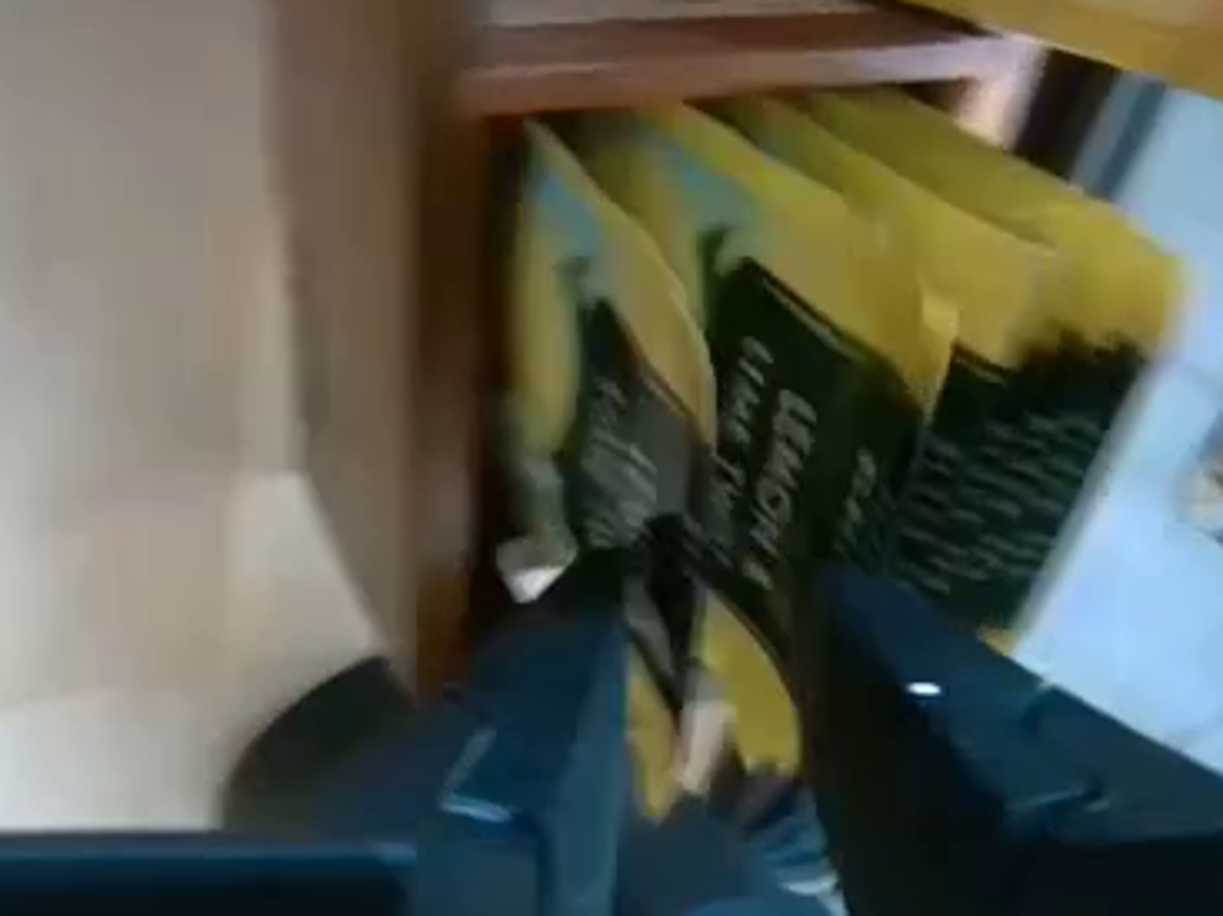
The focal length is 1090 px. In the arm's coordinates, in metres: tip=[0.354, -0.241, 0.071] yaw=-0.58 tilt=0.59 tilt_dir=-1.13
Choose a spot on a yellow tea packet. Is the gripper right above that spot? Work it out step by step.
Yellow tea packet: pixel (698, 361)
Going straight down, the gripper lands at: (730, 611)
Offset right in the image ≈ -0.002 m
Offset up in the image ≈ 0.026 m
Image right, in the arm's axes = (cos(yaw), sin(yaw)) = (cos(-0.58), sin(-0.58)) = (0.836, -0.548)
Image up, in the arm's axes = (-sin(yaw), cos(yaw)) = (0.548, 0.836)
Move = offset right × image right + offset up × image up = -0.002 × (0.836, -0.548) + 0.026 × (0.548, 0.836) = (0.013, 0.023) m
Goal = tip + move = (0.354, -0.241) + (0.013, 0.023) = (0.367, -0.218) m
Distance to move = √(0.013² + 0.023²) = 0.026 m
Lined up (within 0.02 m)? 0.026 ≥ 0.02, so no
